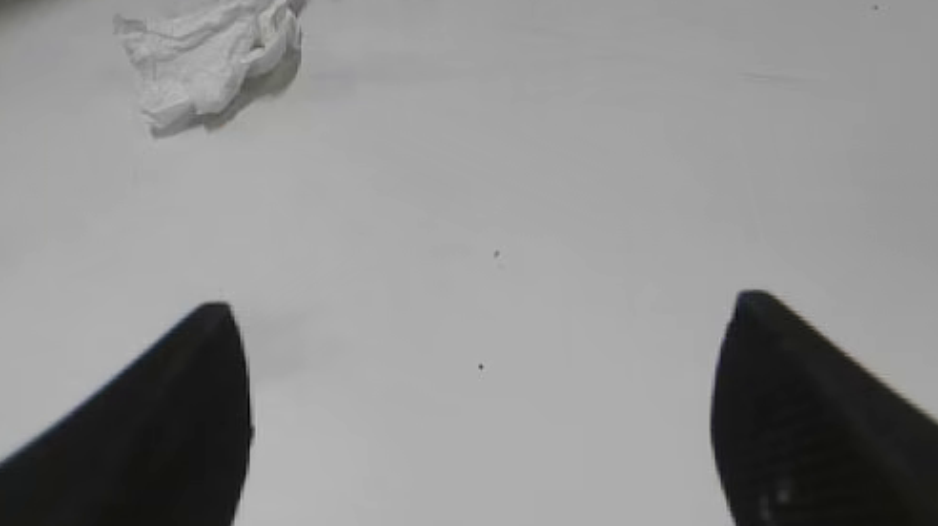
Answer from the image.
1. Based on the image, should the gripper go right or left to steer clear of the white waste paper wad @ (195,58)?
right
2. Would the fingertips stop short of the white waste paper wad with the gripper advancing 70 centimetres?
no
